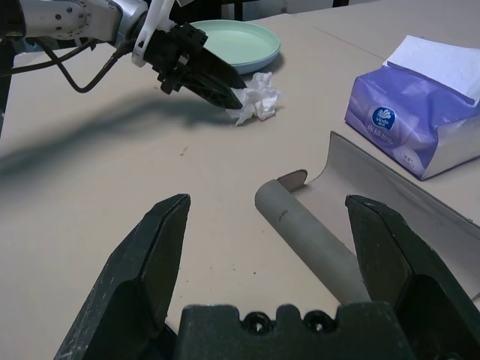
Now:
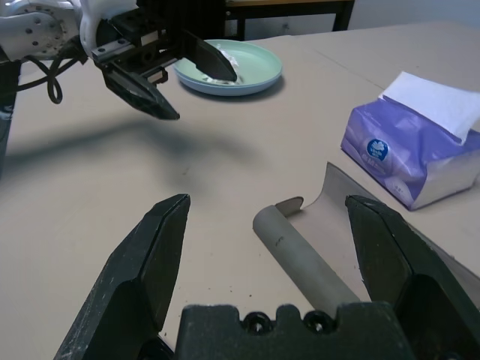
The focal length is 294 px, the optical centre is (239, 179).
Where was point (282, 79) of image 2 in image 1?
[281, 56]
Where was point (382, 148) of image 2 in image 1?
[388, 116]
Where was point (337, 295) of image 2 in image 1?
[347, 268]
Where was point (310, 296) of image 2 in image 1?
[318, 270]
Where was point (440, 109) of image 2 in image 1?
[450, 70]
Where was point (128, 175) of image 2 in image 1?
[125, 158]
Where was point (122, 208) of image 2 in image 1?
[120, 191]
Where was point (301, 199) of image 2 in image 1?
[305, 172]
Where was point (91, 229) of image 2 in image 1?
[89, 214]
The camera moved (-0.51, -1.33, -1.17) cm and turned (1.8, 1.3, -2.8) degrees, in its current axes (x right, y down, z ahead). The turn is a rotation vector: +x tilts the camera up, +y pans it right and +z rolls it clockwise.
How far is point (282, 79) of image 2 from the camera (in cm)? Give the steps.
In image 1: (281, 56)
Lens distortion: small
With the camera's turn undone = (281, 56) rotated by (-1.8, -1.3, 2.8) degrees = (279, 69)
Shift in y = 69 - 79 = -10 px
Pixels from centre = 69 - 179 = -110 px
Depth = (focal length * move down - pixels from centre * move ahead) / shift = (294 * (-1.33) - (-110) * (-1.17)) / (-10) = (-391.02 - 128.7) / (-10) = -519.72 / (-10) = 52.0 cm
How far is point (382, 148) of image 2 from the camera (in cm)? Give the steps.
In image 1: (388, 116)
Lens distortion: small
With the camera's turn undone = (388, 116) rotated by (-1.8, -1.3, 2.8) degrees = (381, 133)
Shift in y = 133 - 148 = -15 px
Pixels from centre = 133 - 179 = -46 px
Depth = (focal length * move down - pixels from centre * move ahead) / shift = (294 * (-1.33) - (-46) * (-1.17)) / (-15) = (-391.02 - 53.82) / (-15) = -444.84 / (-15) = 29.7 cm
